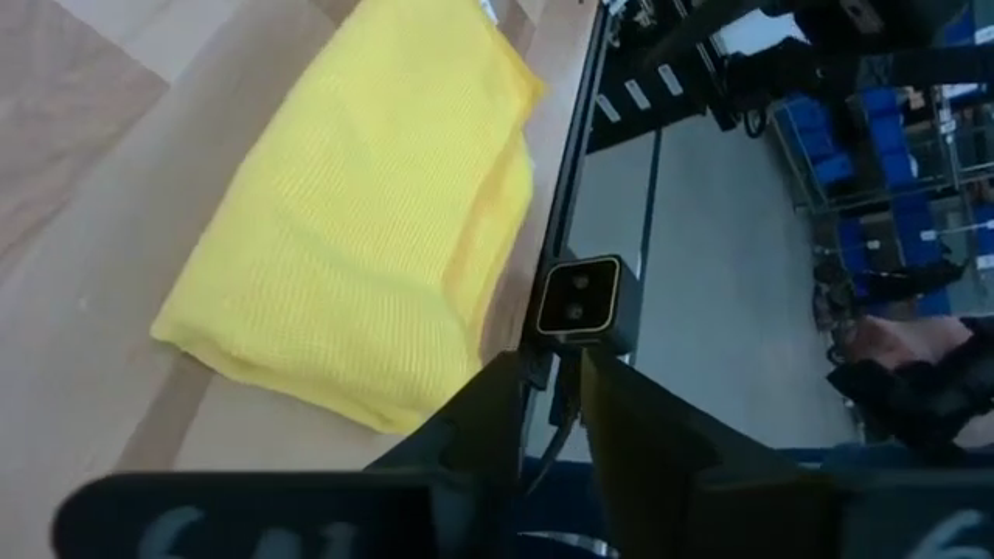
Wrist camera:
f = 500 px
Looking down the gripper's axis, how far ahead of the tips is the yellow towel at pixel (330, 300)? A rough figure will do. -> 6cm
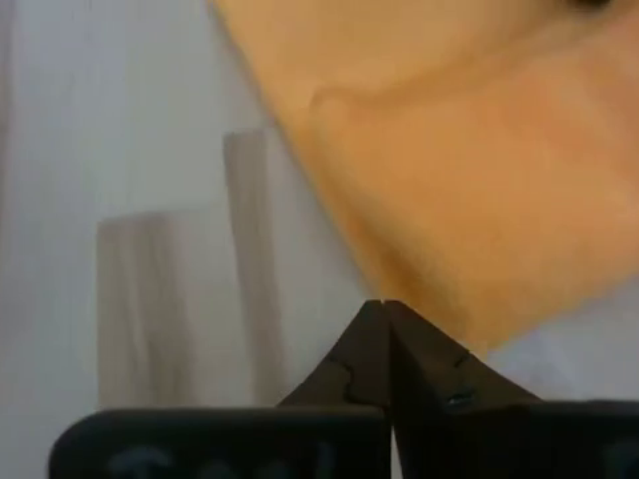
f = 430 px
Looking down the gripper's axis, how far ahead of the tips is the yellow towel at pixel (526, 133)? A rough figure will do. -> 5cm
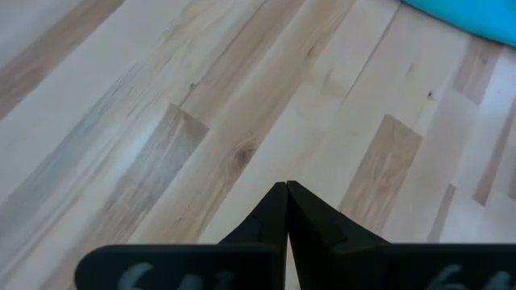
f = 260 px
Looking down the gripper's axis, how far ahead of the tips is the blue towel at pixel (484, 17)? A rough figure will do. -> 23cm
